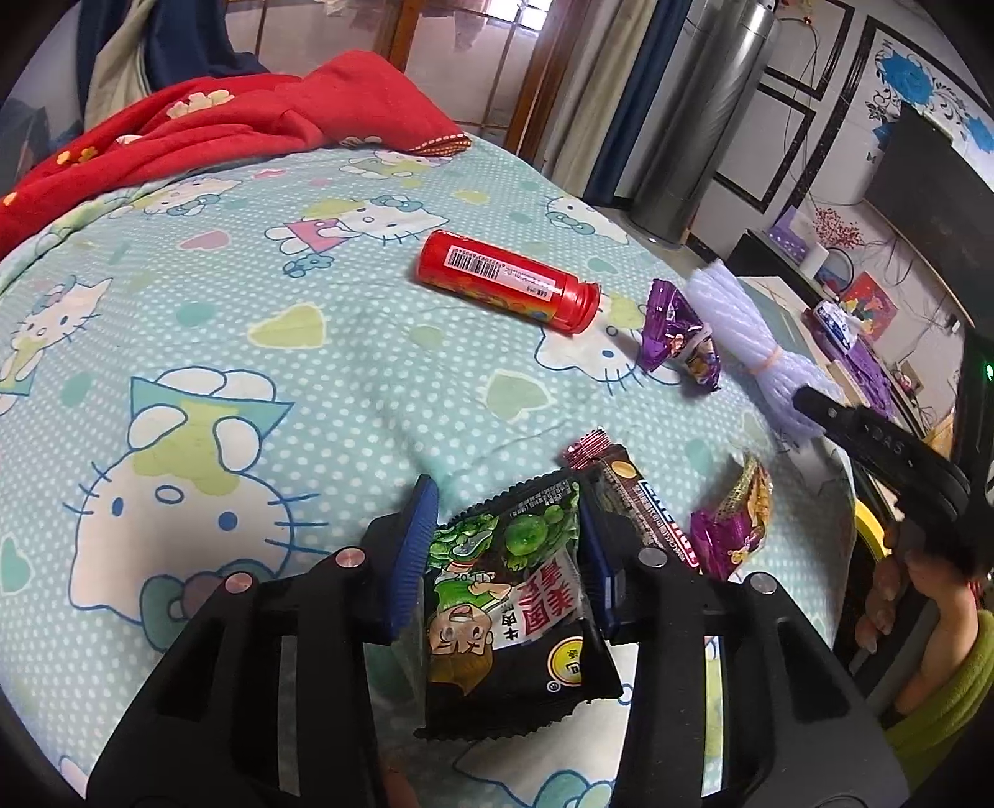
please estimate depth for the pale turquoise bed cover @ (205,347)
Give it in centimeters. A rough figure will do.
13 cm
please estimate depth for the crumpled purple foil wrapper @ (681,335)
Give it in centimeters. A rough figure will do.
20 cm
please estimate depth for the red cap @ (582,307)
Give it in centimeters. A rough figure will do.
20 cm
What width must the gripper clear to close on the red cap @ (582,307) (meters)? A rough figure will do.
0.02 m
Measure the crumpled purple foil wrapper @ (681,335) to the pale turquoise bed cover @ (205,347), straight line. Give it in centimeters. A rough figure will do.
24 cm
